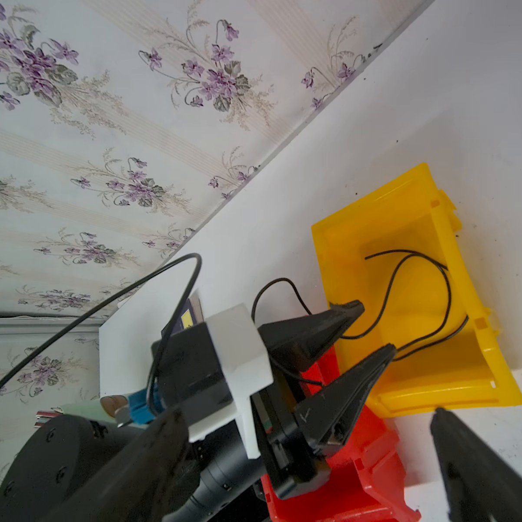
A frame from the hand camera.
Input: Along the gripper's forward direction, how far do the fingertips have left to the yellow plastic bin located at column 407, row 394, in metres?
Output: 0.112
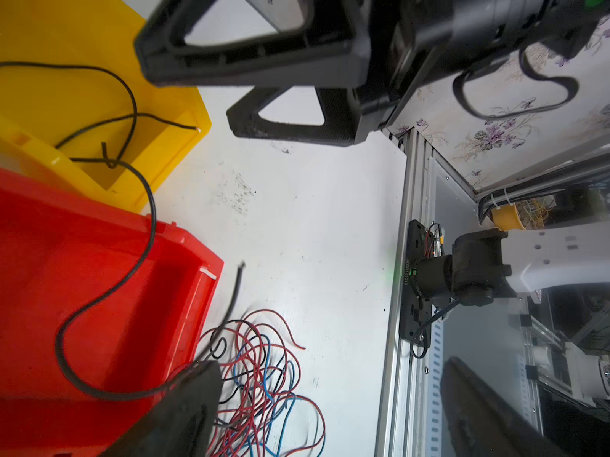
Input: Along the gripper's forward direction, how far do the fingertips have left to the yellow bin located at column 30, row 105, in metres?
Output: 0.153
